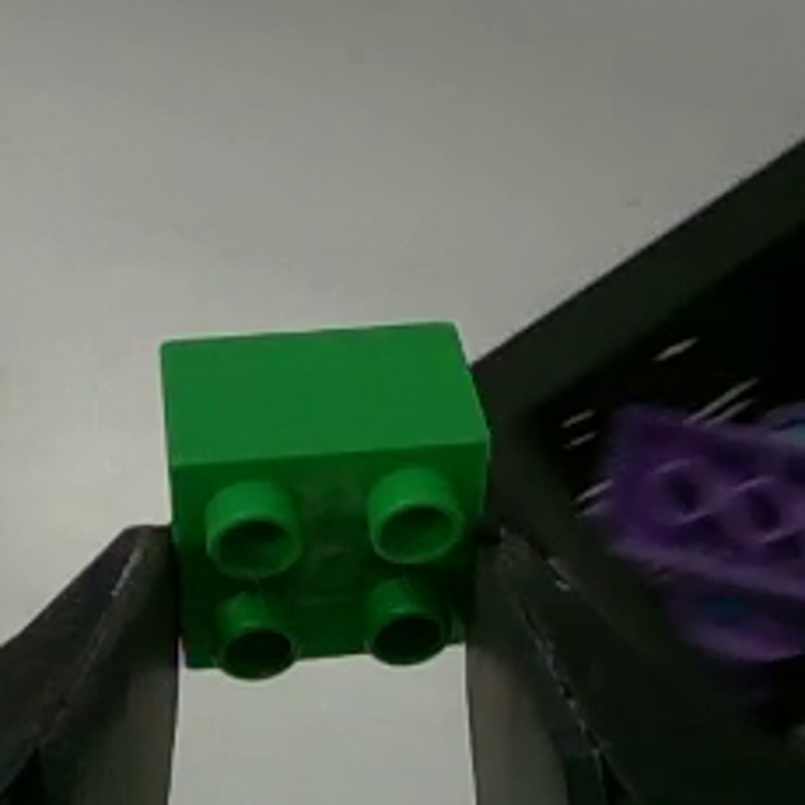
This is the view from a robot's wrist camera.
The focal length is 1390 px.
**Question:** With only the camera's flash as light, would the green square four-stud plastic brick near (327, 453) receive less flash light than the purple lego near (757, 512)?
**Answer:** no

**Question:** If a robot misplaced the green square four-stud plastic brick near (327, 453) onto the purple lego near (757, 512)'s location, which direction in the image fixes it, right or left?
**Answer:** left

**Question:** If two balls were rolled at equal speed straight from the camera, one to the purple lego near (757, 512) and one to the green square four-stud plastic brick near (327, 453), which object would be hit later, the green square four-stud plastic brick near (327, 453) or the purple lego near (757, 512)?
**Answer:** the purple lego

**Question:** Does moving the purple lego near (757, 512) rightward, as the camera sees it, eat into the gap between it and the green square four-stud plastic brick near (327, 453)?
**Answer:** no

